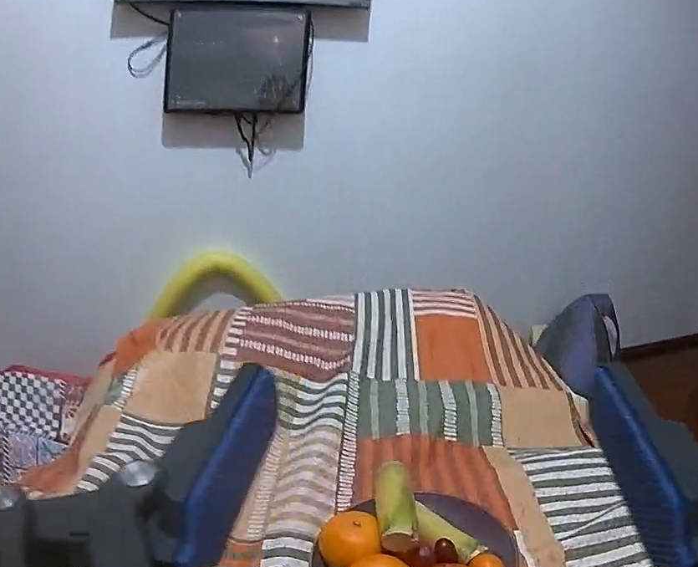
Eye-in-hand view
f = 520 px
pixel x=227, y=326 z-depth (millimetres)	784
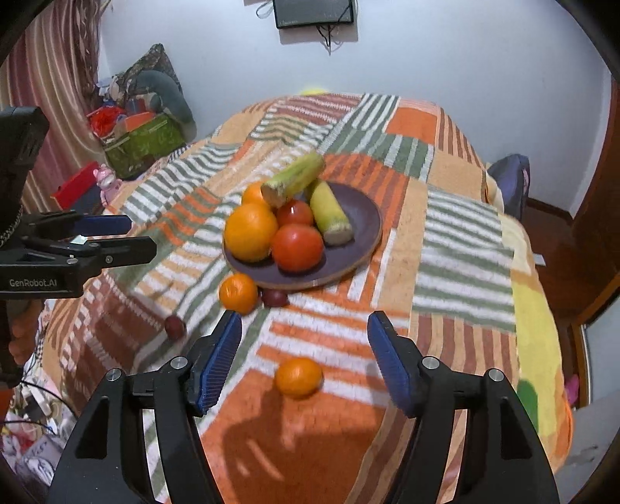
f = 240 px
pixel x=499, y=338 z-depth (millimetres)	163
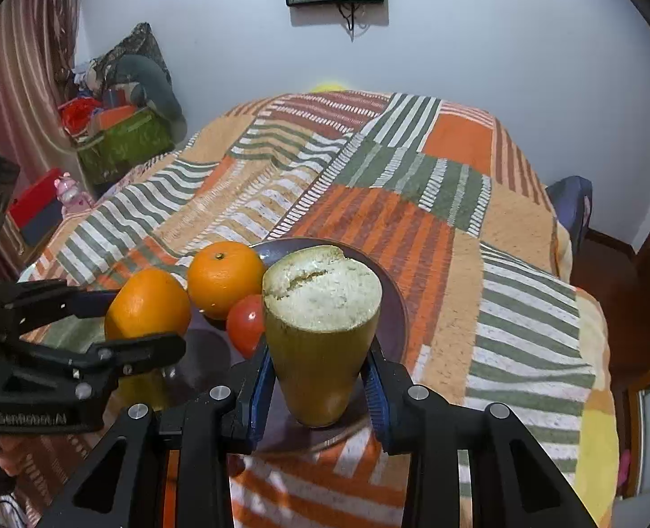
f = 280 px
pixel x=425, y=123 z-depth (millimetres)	434
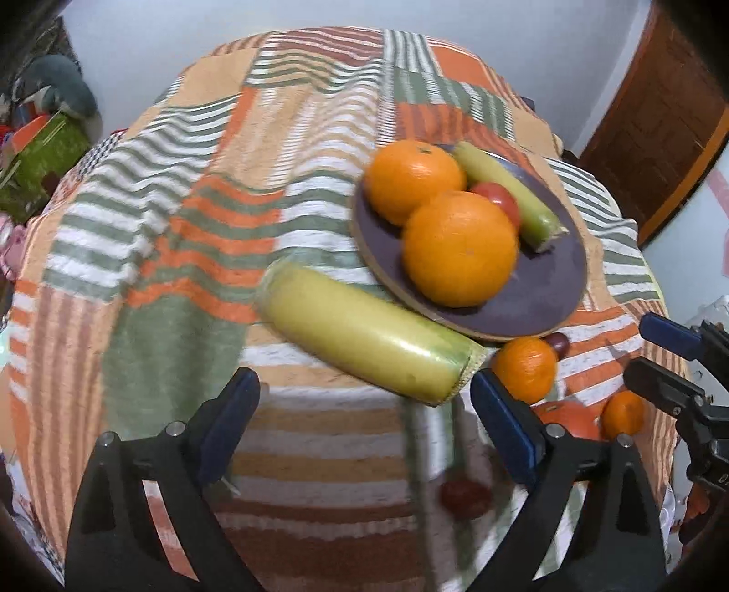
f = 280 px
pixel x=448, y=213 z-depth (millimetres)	131
